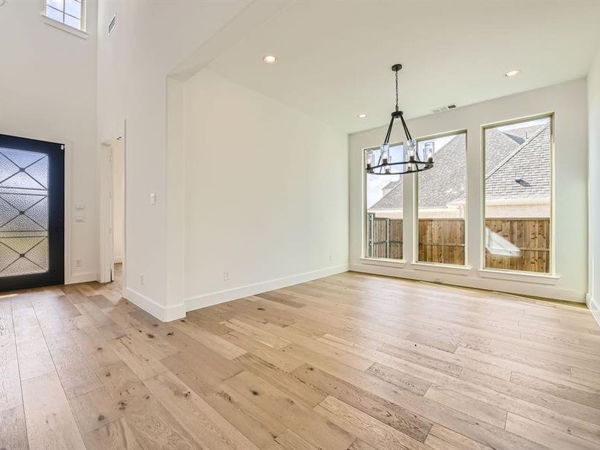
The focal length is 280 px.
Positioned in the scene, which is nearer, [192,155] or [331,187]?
[192,155]

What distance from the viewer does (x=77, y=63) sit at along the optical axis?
180 inches

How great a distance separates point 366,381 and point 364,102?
3.87m

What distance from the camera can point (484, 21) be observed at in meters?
2.67

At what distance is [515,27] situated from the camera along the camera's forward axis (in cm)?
277

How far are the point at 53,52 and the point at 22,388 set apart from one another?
5.15m

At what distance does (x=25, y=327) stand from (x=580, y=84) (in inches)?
276

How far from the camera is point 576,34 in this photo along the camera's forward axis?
9.52 ft

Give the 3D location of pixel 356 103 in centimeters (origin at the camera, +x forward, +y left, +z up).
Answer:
(439, -87, 189)

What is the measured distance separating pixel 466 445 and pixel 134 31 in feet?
16.3

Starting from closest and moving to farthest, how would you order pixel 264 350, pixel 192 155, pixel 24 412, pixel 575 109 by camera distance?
pixel 24 412
pixel 264 350
pixel 192 155
pixel 575 109

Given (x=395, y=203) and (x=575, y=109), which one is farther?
(x=395, y=203)

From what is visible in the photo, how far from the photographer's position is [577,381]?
6.43 ft

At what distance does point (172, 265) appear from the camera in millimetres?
2899

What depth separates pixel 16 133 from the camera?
13.0ft

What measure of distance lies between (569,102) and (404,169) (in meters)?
2.29

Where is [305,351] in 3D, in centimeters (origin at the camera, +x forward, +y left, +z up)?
(228, -4, -102)

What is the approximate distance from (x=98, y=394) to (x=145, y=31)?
3695 millimetres

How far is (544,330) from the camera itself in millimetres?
2859

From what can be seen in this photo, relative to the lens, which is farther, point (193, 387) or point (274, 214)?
point (274, 214)

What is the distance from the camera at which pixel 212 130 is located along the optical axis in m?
3.44

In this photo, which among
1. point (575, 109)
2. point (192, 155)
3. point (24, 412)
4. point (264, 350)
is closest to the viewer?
point (24, 412)

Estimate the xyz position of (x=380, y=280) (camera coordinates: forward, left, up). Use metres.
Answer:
(5.03, -1.41, -0.98)
